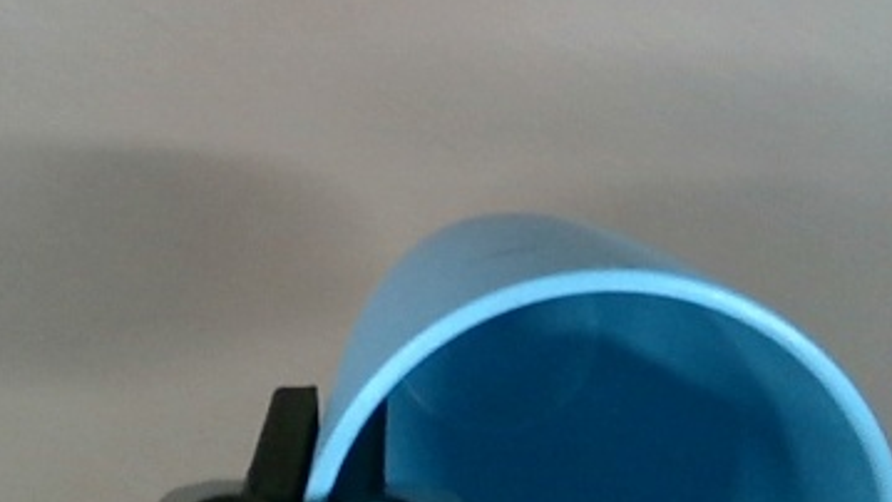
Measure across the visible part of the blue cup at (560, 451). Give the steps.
Real size ≈ 7.8 cm
Edge pixels: (317, 449), (891, 455)
Size in pixels = √((891 − 317)² + (455 − 449)²) = 574 px
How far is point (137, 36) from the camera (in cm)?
30.3
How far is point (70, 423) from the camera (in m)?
0.312
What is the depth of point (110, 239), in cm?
30.8
